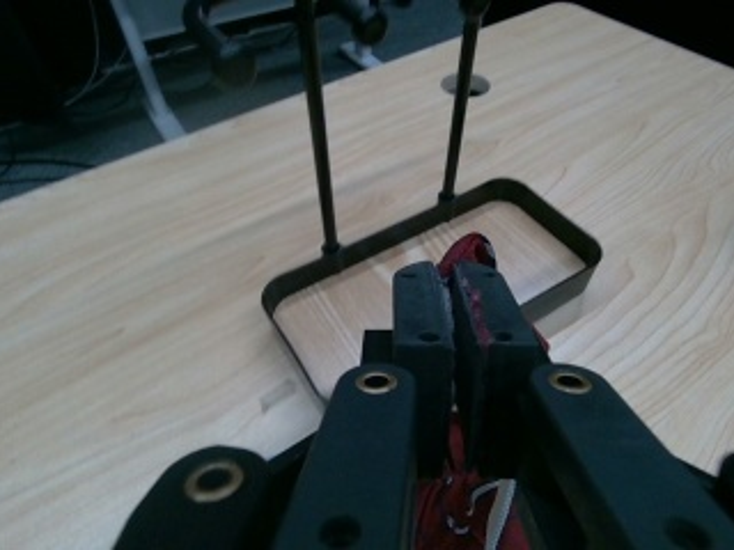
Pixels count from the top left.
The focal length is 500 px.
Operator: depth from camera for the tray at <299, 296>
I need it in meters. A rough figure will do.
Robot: 0.31 m
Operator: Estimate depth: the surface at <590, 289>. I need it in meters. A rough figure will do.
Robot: 0.32 m
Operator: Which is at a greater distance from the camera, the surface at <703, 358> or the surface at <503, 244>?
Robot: The surface at <503, 244>
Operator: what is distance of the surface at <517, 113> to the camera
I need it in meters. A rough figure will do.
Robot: 0.46 m
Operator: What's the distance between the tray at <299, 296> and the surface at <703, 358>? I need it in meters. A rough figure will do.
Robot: 0.25 m
